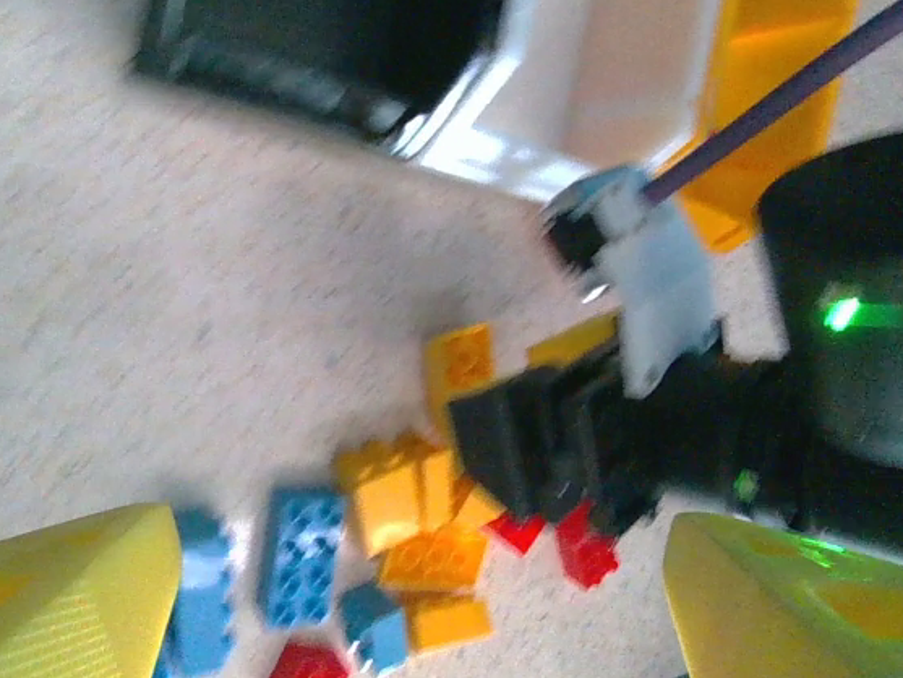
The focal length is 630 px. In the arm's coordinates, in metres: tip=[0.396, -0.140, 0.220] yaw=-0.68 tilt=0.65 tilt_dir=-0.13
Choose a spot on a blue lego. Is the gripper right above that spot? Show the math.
Blue lego: at (305, 514)
Where the gripper would land: (158, 327)
Offset right in the image ≈ 0.055 m
Offset up in the image ≈ -0.090 m
Image right, in the arm's axes = (cos(yaw), sin(yaw)) = (cos(-0.68), sin(-0.68)) = (0.778, -0.629)
Image up, in the arm's axes = (-sin(yaw), cos(yaw)) = (0.629, 0.778)
Move = offset right * image right + offset up * image up = 0.055 * (0.778, -0.629) + (-0.090) * (0.629, 0.778) = (-0.014, -0.105) m
Target = tip + move = (0.396, -0.140) + (-0.014, -0.105) = (0.382, -0.245) m
Length of the move = sqrt((-0.014)^2 + (-0.105)^2) = 0.106 m
Lined up (within 0.02 m)? 0.106 >= 0.02, so no
